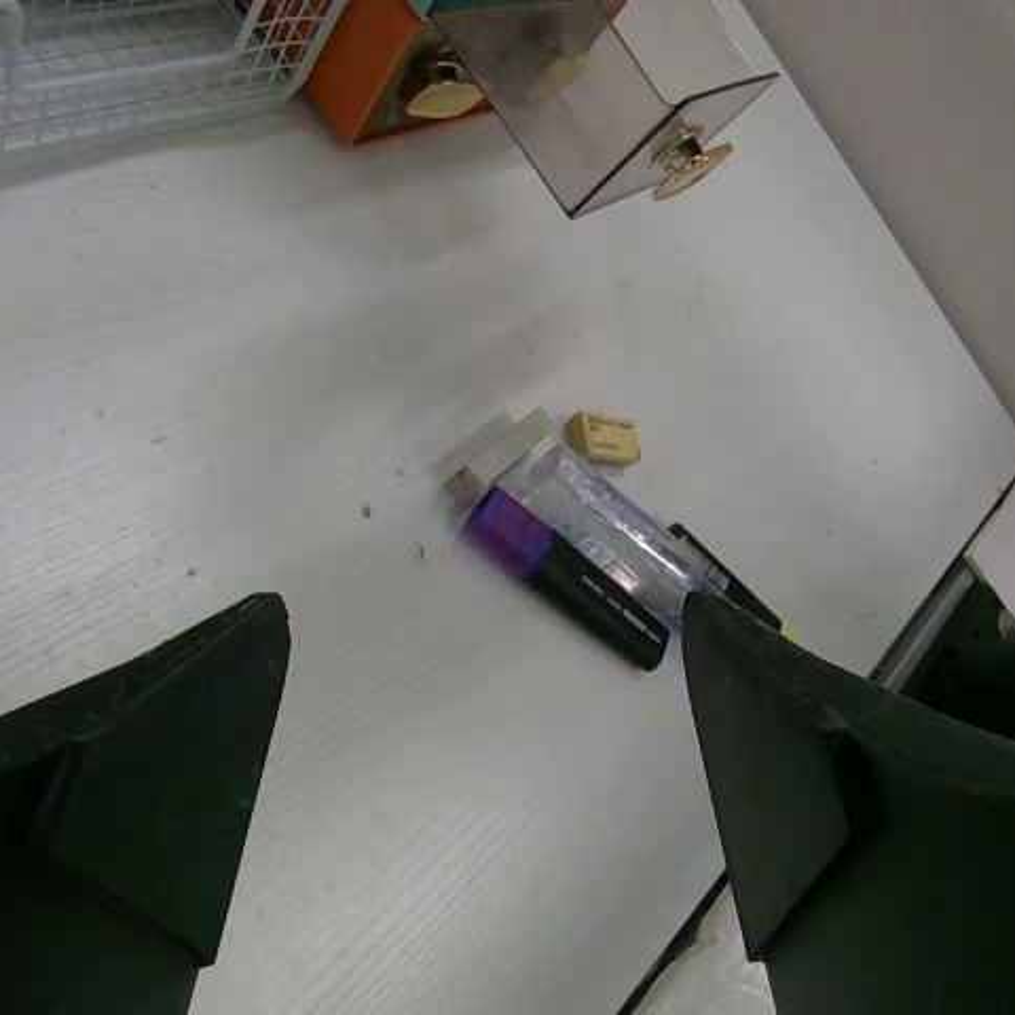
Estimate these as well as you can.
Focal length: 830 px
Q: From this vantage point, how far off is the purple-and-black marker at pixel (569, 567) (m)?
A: about 0.344 metres
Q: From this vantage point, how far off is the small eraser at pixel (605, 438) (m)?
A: about 0.387 metres
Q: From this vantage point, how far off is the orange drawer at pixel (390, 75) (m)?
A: about 0.342 metres
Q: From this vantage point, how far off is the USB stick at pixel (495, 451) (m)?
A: about 0.342 metres
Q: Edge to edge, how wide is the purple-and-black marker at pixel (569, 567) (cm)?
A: about 2.3 centimetres
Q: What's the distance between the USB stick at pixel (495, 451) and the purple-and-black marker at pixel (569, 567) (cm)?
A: about 5.7 centimetres
